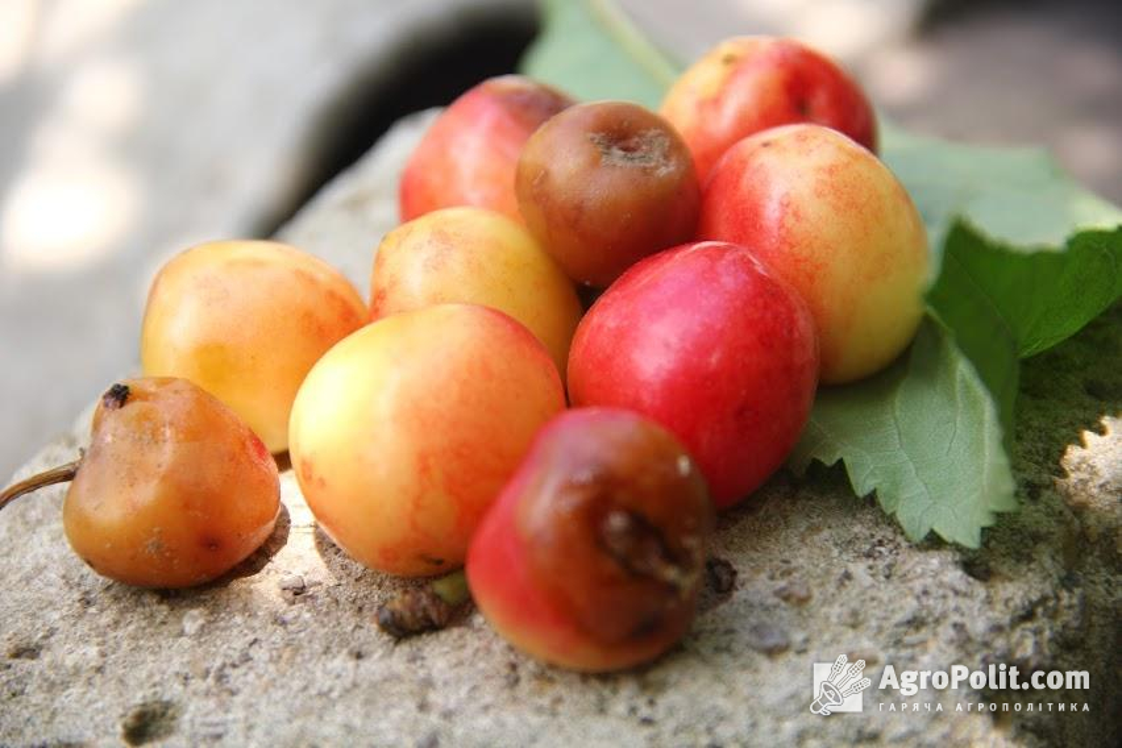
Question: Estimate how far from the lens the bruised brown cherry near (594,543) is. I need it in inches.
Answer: 5.2 inches

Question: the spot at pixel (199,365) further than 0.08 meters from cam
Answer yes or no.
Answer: Yes

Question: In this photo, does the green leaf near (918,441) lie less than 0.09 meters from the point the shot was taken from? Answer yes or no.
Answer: No

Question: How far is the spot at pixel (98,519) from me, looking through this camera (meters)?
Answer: 0.151 meters

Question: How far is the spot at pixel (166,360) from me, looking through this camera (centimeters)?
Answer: 16.6 centimeters

